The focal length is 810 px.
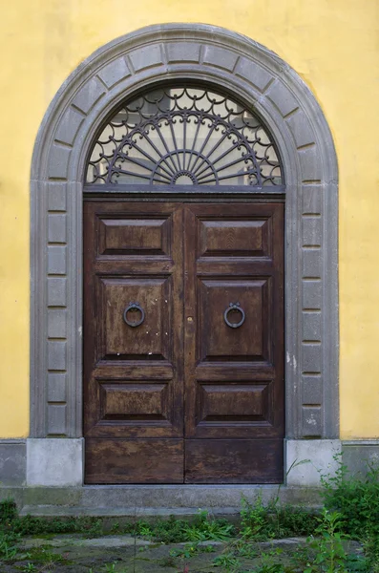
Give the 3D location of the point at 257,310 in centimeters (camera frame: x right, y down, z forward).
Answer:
(58, 21, 687)

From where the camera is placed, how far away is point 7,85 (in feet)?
22.0

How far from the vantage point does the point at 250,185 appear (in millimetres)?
6871

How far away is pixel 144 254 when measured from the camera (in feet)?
22.6

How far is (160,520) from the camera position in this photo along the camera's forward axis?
6395 mm

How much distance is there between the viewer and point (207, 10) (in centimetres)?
677

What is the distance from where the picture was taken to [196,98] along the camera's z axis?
6902 millimetres

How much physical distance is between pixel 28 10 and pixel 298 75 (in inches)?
91.2

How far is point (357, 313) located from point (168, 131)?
2222 mm

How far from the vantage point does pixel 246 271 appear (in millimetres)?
6867

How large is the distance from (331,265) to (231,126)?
1.45m

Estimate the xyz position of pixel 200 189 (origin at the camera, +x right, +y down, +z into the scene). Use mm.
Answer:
(89, -820, 6832)

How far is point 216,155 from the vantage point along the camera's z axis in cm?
690

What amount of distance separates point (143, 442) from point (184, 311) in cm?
116

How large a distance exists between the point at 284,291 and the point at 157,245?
115 cm

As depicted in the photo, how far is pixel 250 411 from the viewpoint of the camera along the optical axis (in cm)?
685

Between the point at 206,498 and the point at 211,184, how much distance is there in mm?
2626

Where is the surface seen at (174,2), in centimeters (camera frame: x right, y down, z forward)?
(-13, -238, 677)
